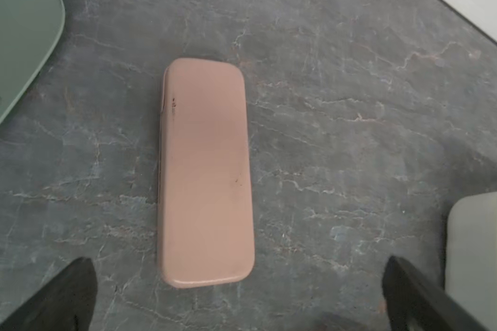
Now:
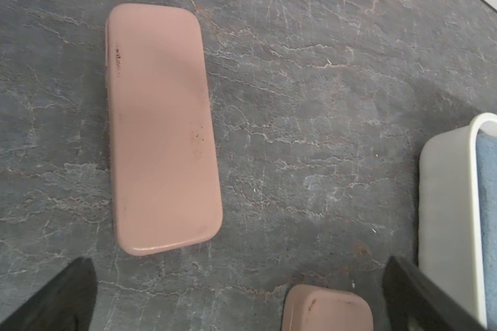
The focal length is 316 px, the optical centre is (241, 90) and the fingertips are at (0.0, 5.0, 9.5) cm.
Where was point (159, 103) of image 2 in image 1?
[205, 148]
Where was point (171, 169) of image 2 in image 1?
[211, 209]
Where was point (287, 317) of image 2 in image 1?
out of view
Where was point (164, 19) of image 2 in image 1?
[215, 73]
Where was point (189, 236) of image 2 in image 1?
[224, 275]
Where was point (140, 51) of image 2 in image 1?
[193, 101]
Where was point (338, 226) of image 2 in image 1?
[361, 279]
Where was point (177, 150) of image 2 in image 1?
[217, 191]
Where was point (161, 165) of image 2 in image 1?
[203, 205]
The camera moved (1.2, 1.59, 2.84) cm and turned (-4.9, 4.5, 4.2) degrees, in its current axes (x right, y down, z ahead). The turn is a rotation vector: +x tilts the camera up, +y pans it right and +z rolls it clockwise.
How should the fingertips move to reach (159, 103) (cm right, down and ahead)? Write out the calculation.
Match in image 1: (205, 148)
Lens distortion: small
Corrected for the turn = (205, 148) rotated by (4.9, -4.5, -4.2) degrees = (184, 124)
Parallax in x = 184 - 159 = 25 px
Pixels from centre = 184 - 241 = -57 px
Depth = (focal length * move right - pixels from centre * move ahead) / parallax = (316 * 1.2 - (-57) * 2.84) / 25 = (379.2 - (-161.88)) / 25 = 541.08 / 25 = 21.6 cm
Right of the camera = (x - centre x) * depth / focal length = (159 - 241) * 21.6 / 316 = -5.6 cm
Down from the camera = (y - centre y) * depth / focal length = (103 - 90) * 21.6 / 316 = 0.9 cm
Offset = (right, down, depth) - fingertips = (-5.6, 0.9, 21.6) - (0.0, 5.0, 9.5) = (-5.6, -4.1, 12.1) cm
Would the fingertips close on that exact spot? no
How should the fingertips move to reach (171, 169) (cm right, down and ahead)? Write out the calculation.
Match in image 1: (211, 209)
Lens distortion: small
Corrected for the turn = (211, 209) rotated by (4.9, -4.5, -4.2) degrees = (195, 183)
Parallax in x = 195 - 171 = 24 px
Pixels from centre = 195 - 241 = -46 px
Depth = (focal length * move right - pixels from centre * move ahead) / parallax = (316 * 1.2 - (-46) * 2.84) / 24 = (379.2 - (-130.64)) / 24 = 509.84 / 24 = 21.2 cm
Right of the camera: about -4.7 cm
Down from the camera: about 4.9 cm
Offset = (right, down, depth) - fingertips = (-4.7, 4.9, 21.2) - (0.0, 5.0, 9.5) = (-4.7, -0.1, 11.7) cm
Would the fingertips close on that exact spot? no
